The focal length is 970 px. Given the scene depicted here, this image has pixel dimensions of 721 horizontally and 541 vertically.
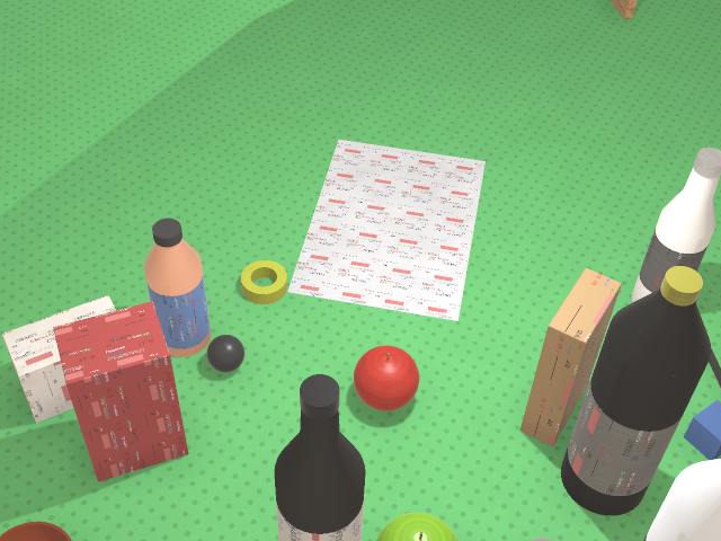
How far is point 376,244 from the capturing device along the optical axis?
124.8cm

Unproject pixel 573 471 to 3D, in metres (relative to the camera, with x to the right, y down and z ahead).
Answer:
(0.215, 0.203, 0.984)

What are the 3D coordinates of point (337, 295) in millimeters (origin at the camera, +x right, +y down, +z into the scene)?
(-28, 31, 1186)

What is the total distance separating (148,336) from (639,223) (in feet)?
2.26

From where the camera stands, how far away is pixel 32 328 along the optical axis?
1.03m

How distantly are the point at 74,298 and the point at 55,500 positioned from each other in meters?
0.28

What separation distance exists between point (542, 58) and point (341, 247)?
0.52 metres

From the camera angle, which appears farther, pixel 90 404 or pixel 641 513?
pixel 641 513

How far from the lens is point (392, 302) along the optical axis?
118.1cm

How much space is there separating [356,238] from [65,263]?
36.7 cm

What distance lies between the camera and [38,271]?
119.9cm

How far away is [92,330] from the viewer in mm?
918

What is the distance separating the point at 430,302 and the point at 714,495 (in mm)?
517

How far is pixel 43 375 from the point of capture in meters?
1.00

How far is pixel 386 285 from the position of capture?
1.20 metres

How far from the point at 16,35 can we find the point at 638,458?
115.9 cm

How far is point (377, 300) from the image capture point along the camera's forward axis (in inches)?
46.57

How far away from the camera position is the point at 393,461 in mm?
1031

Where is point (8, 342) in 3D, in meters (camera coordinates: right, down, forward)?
(-0.370, 0.075, 1.014)
